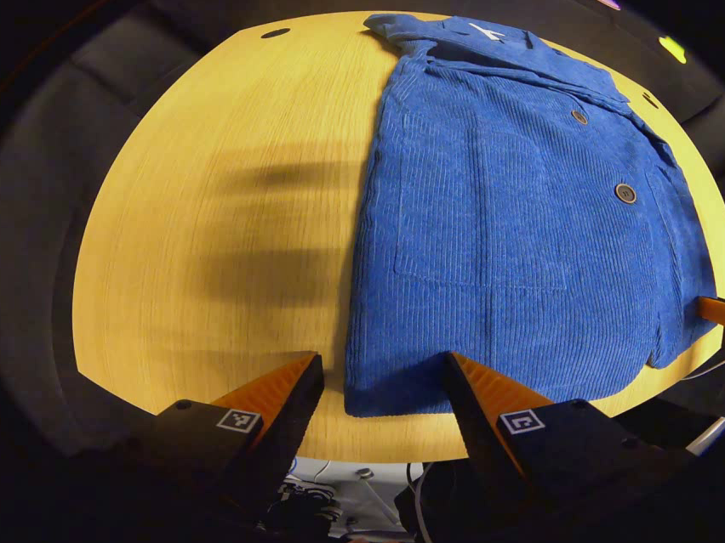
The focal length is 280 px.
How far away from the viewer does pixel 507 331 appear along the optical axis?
0.14 metres

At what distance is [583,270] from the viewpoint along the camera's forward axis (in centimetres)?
14.5

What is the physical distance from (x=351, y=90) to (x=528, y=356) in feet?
0.92

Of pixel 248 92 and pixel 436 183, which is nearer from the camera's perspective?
pixel 436 183

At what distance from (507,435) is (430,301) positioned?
0.10 meters

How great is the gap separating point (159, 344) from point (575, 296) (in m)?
0.30

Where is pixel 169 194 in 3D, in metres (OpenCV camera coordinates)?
(-0.172, -0.076, 0.187)

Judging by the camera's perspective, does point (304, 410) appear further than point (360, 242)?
No

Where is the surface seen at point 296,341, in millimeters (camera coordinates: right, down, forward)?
(-40, 48, 156)

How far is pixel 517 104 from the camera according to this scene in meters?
0.17

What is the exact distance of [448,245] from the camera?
0.16 m

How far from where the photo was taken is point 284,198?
0.17 m

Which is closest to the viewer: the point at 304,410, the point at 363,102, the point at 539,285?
the point at 304,410

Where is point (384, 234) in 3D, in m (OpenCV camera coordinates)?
(0.013, -0.025, 0.158)

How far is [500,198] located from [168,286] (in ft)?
0.82

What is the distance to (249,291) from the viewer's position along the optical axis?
0.539 ft

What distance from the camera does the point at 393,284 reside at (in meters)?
0.15

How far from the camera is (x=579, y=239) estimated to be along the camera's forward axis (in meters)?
0.15

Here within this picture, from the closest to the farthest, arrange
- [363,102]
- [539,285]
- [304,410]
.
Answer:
[304,410] < [539,285] < [363,102]

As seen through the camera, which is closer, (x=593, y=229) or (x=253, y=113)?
(x=593, y=229)

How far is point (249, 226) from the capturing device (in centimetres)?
17.3

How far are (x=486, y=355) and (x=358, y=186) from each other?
14.6cm

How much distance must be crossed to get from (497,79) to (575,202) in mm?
171
